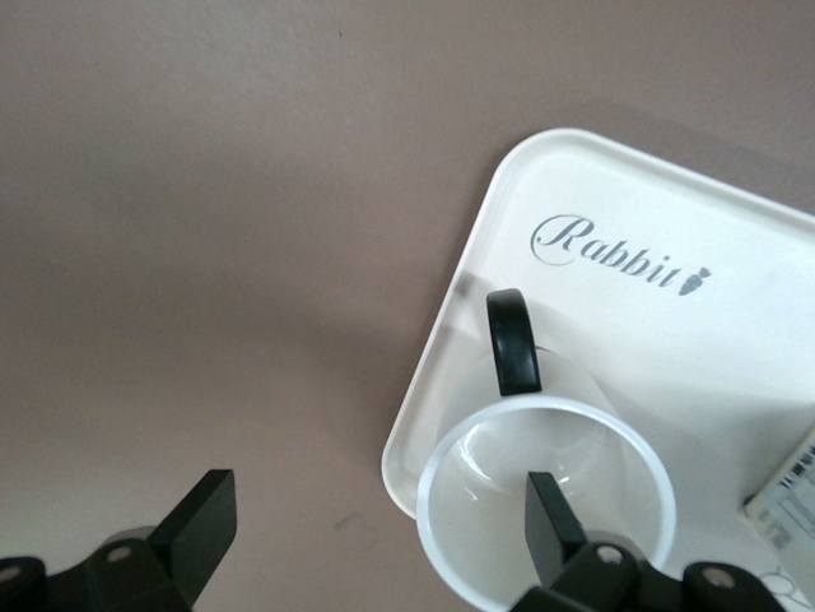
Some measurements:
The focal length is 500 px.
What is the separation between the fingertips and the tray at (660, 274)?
Something like 17.6 cm.
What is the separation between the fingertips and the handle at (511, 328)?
Something like 7.7 cm.
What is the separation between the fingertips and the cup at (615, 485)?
Something like 13.6 cm.
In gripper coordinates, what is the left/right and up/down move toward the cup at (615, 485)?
You'd move 11.0 cm right and 2.9 cm down.
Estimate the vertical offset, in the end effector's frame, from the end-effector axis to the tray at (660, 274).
Move the gripper 7.3 cm up.
